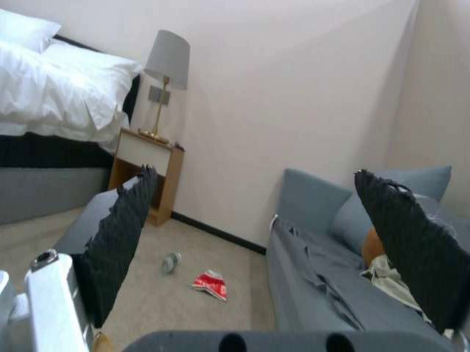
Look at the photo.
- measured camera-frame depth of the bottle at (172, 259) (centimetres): 117.6
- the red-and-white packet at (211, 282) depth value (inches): 45.7
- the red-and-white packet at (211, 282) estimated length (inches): 5.9
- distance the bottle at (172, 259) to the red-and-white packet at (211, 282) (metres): 0.211
